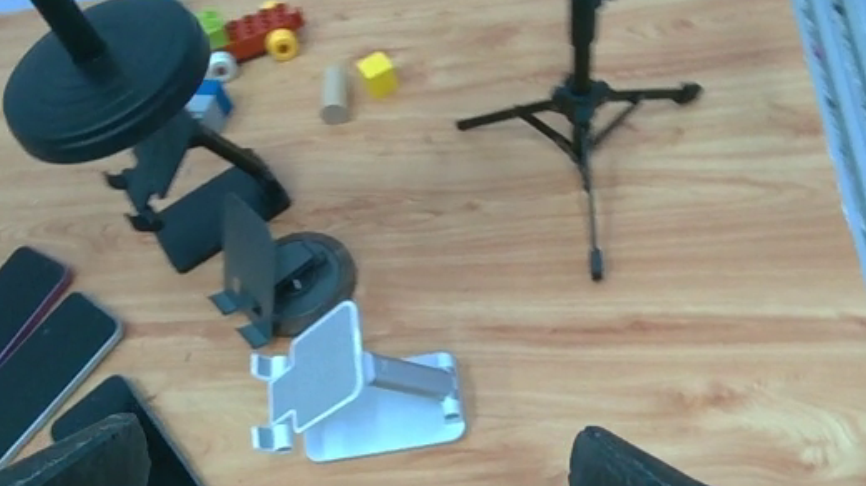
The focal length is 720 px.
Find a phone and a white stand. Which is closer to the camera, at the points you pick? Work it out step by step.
Phone: at (29, 283), depth ≈ 61.4 cm
White stand: at (402, 391), depth ≈ 45.0 cm
Compare the depths: 45.0 < 61.4
Closer: white stand
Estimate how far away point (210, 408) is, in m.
0.528
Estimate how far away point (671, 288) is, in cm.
49.6
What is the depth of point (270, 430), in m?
0.457
